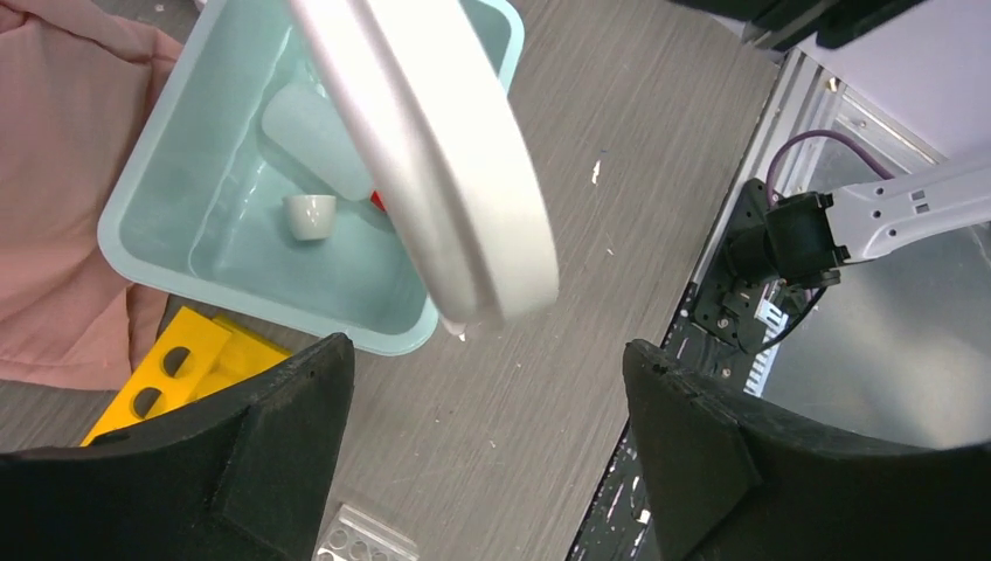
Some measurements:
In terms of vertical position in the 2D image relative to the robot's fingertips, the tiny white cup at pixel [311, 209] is further up.
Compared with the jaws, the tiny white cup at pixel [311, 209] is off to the left.
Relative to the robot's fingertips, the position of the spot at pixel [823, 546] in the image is lower.
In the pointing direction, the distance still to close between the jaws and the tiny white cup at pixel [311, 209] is 25 centimeters.
